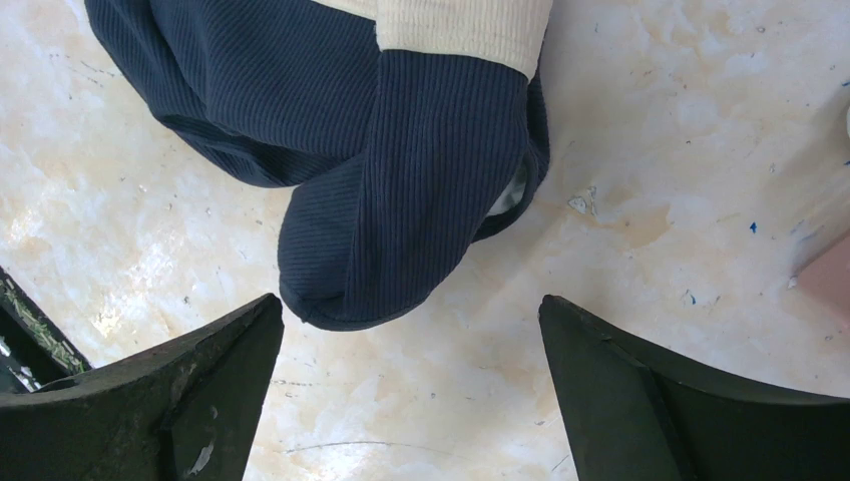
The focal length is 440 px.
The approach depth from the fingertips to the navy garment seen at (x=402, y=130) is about 3.2 cm.
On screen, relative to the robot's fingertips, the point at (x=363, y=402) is lower.
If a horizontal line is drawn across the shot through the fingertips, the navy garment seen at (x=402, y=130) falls above it.
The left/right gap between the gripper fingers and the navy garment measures 0.3 cm left.
